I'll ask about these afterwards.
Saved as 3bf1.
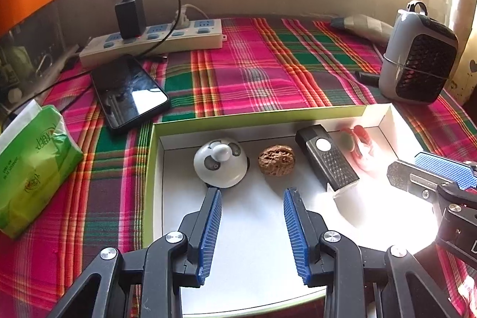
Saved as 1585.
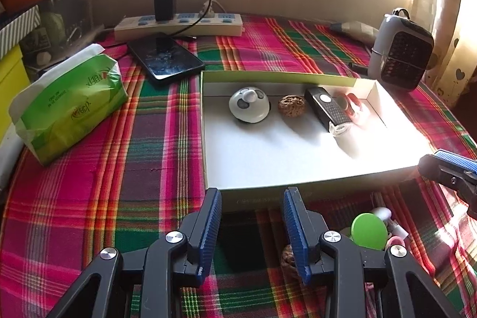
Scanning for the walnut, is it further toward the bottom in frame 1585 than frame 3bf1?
No
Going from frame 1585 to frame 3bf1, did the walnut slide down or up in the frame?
Down
